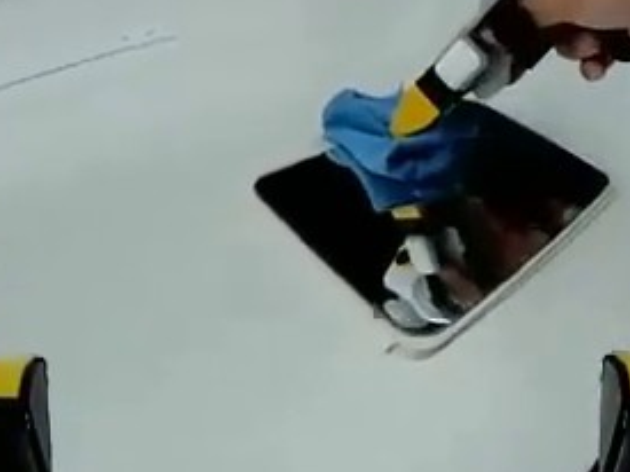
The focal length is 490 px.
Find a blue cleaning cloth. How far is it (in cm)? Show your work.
Location: (415, 170)
Opposite edges: (329, 147), (466, 160)
Span in pixels = √((466 − 329)² + (160 − 147)²) = 138 px
Physical span ≈ 10.0 cm
Depth = focal length × physical span ÷ span in pixels = 490 × 10.0 ÷ 138 = 35.5 cm
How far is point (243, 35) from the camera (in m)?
0.59
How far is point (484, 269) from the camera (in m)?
0.27
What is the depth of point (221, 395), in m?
0.21
